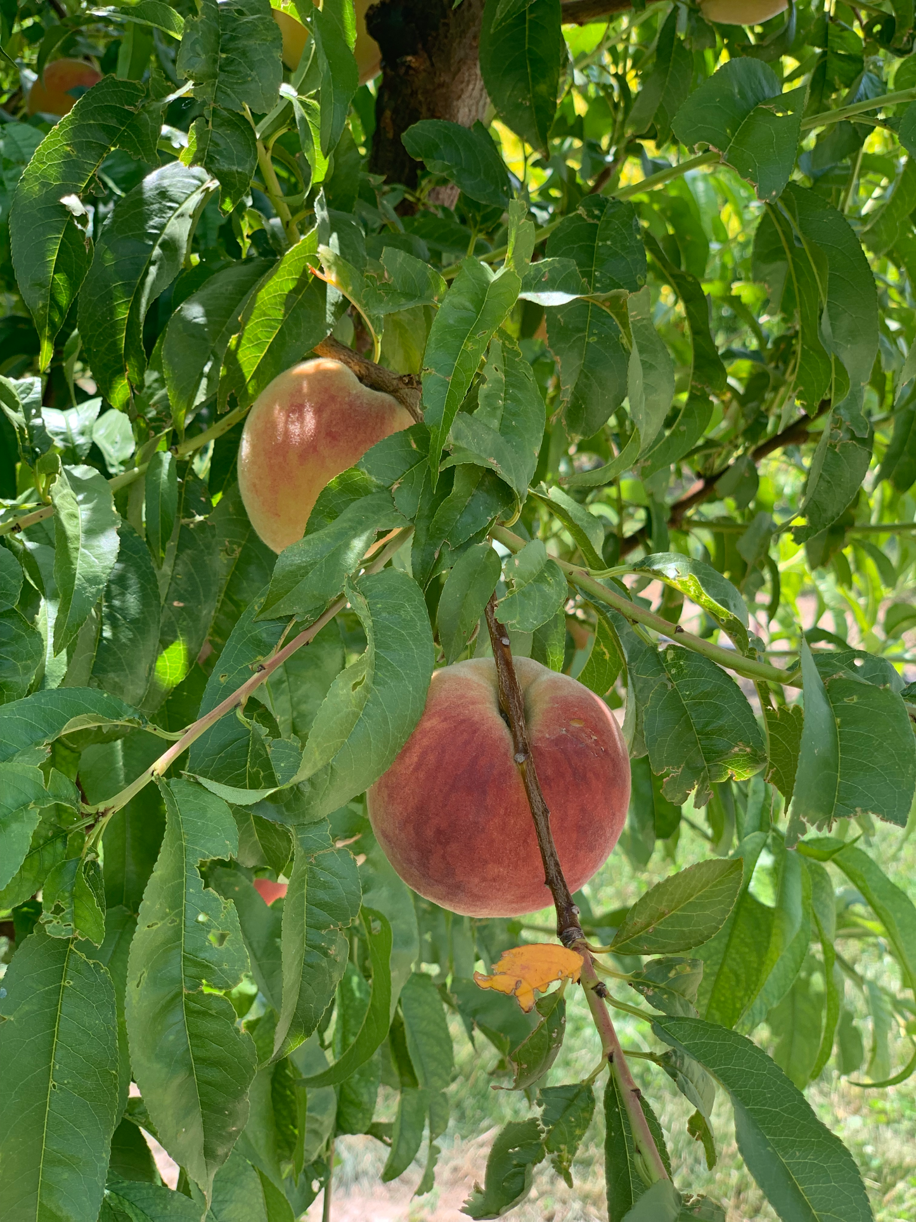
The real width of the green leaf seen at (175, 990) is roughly 3 cm.
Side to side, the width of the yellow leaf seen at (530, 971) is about 2 cm.
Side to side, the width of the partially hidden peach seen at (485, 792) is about 8 cm.
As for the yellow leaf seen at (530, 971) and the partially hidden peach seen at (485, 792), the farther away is the partially hidden peach.
